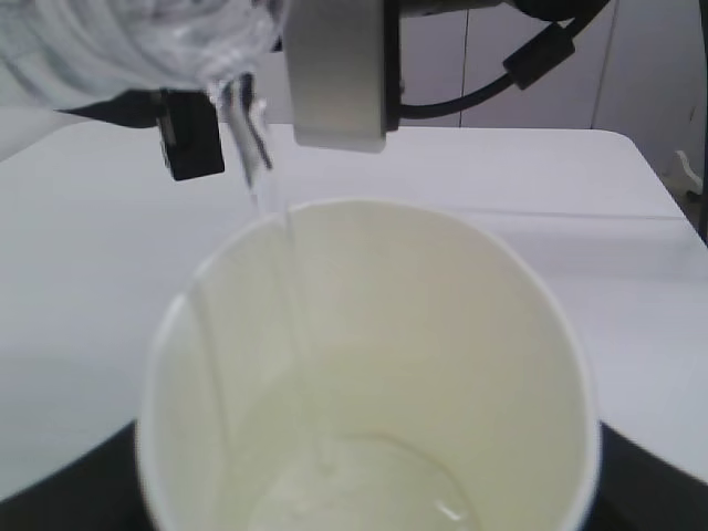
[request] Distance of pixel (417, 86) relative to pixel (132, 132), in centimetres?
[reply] ~90.3 centimetres
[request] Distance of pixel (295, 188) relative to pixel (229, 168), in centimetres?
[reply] ~7.5 centimetres
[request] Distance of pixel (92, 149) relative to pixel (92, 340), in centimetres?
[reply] ~29.8 centimetres
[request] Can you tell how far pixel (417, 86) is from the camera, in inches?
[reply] ~52.4 inches
